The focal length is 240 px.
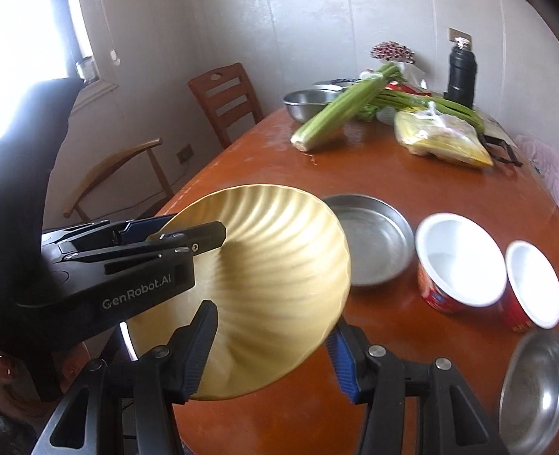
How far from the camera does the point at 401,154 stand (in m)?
0.403

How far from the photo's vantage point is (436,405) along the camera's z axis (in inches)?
1.76

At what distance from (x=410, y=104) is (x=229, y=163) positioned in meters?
0.464

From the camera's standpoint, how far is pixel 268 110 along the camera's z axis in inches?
50.06

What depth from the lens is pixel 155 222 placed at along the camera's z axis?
167mm

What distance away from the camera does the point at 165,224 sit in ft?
0.570

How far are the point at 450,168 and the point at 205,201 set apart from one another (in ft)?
1.455

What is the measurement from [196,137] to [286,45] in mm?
729

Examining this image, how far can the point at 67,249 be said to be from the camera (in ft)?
0.280

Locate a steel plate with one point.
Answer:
(534, 391)

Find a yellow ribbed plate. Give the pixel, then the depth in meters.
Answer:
(272, 283), 0.144 meters

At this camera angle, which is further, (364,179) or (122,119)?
(122,119)

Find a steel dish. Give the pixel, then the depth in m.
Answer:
[376,237], 0.268 m

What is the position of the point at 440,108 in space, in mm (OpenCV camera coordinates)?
(419, -316, 449)

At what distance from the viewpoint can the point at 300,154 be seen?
0.436 meters

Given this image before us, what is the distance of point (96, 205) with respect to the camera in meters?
0.746

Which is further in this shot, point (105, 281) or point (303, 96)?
point (303, 96)

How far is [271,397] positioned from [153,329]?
0.376 ft

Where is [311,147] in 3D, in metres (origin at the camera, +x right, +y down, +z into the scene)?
(0.060, -0.152, 0.426)

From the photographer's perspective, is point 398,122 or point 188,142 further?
point 188,142
